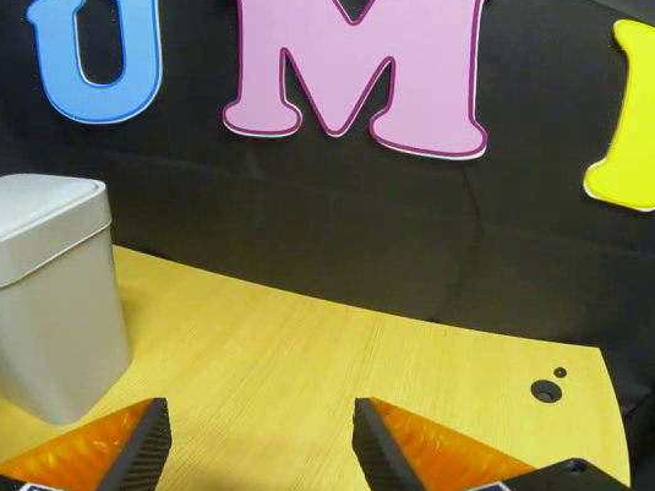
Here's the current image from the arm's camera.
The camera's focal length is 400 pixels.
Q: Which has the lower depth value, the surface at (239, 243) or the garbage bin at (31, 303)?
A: The garbage bin at (31, 303)
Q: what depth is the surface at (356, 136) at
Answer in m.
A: 0.533 m
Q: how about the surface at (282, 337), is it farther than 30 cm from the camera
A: Yes
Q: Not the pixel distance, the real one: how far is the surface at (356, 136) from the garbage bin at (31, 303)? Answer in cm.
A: 47.9 cm
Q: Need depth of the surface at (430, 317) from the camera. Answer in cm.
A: 69.5 cm
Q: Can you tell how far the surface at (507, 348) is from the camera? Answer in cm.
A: 64.6 cm
